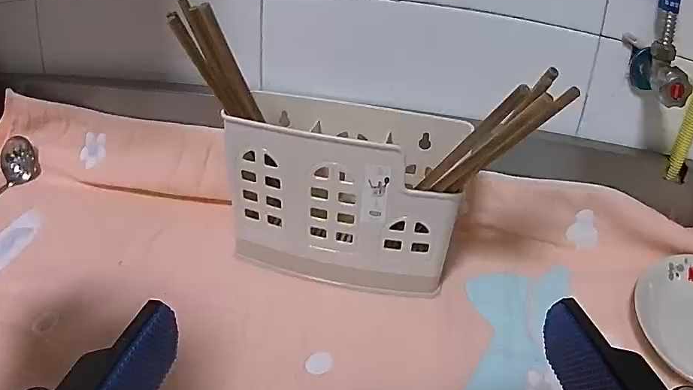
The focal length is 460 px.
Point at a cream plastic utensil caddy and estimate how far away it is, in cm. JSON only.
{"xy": [322, 177], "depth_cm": 35.0}
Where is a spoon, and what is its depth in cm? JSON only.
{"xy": [18, 157], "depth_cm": 48.2}
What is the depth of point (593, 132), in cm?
43.3
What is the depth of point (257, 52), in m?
0.457
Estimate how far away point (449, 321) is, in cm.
36.9
